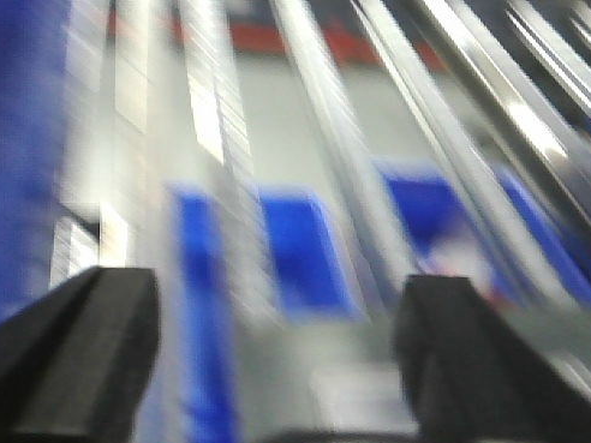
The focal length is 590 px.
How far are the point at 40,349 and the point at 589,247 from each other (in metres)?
0.65

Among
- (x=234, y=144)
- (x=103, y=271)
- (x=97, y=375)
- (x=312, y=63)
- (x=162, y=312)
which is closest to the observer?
(x=97, y=375)

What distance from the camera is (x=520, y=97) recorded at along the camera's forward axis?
0.78 m

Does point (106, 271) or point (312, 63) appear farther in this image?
point (312, 63)

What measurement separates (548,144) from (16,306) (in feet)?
2.01

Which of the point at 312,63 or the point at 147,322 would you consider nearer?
the point at 147,322

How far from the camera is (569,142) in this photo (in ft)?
2.37

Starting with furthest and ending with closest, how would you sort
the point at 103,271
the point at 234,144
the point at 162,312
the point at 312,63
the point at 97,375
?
the point at 312,63
the point at 234,144
the point at 162,312
the point at 103,271
the point at 97,375

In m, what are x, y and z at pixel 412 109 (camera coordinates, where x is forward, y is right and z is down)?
(0.790, 0.156, -0.149)

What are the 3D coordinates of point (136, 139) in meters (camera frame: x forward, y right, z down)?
(0.560, -0.153, -0.078)

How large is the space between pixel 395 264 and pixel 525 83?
0.40 meters

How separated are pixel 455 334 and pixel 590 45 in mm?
1066

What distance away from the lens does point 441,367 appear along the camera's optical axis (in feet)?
0.31

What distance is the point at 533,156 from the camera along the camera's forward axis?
72.0 centimetres

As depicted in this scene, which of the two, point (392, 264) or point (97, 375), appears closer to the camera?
point (97, 375)

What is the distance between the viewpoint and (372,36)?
88.6cm

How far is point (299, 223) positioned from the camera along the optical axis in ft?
4.50

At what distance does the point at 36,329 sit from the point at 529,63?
3.215ft

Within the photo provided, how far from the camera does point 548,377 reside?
0.09 meters

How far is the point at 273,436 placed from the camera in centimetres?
32.8

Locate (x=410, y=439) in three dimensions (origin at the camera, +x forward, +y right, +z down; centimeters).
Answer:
(33.4, 6.2, 11.8)

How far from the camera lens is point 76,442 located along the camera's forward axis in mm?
78

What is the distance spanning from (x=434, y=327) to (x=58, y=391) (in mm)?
60
